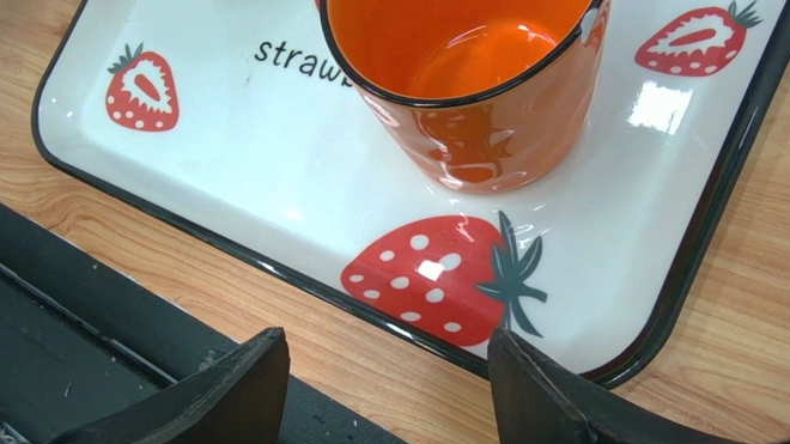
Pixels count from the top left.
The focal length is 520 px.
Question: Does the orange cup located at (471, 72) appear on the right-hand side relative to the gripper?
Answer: Yes.

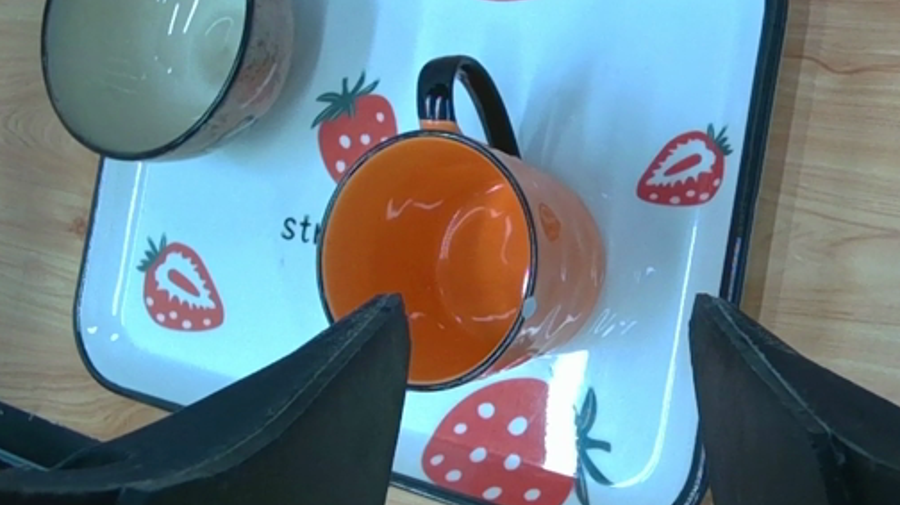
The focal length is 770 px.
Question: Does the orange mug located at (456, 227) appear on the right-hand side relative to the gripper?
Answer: No.

